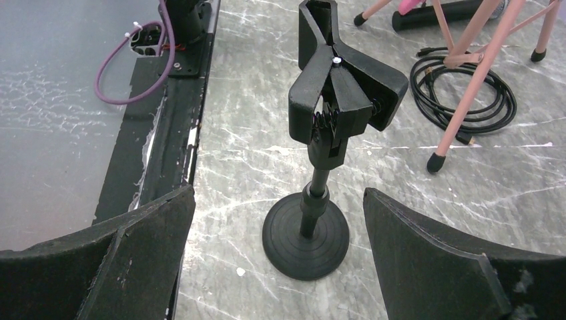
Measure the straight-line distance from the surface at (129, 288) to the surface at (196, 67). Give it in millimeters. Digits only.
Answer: 466
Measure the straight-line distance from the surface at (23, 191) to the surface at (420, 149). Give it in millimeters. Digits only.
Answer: 566
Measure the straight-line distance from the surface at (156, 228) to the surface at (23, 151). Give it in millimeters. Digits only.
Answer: 467
